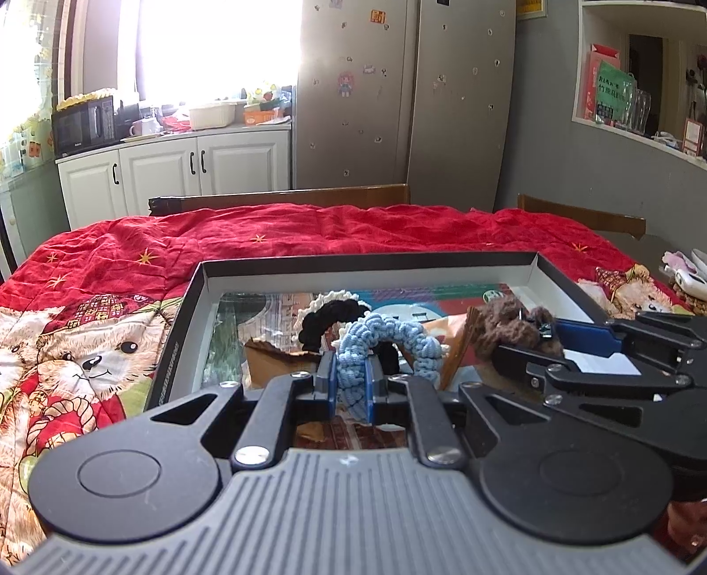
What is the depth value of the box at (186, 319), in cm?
About 19.8 centimetres.
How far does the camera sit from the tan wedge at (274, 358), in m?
About 0.148 metres.
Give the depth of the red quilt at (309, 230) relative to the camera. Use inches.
About 15.3 inches.
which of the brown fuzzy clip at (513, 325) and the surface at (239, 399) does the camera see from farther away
The brown fuzzy clip at (513, 325).
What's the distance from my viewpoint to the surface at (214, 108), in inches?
About 54.3 inches.
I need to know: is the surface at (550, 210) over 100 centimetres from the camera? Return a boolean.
False
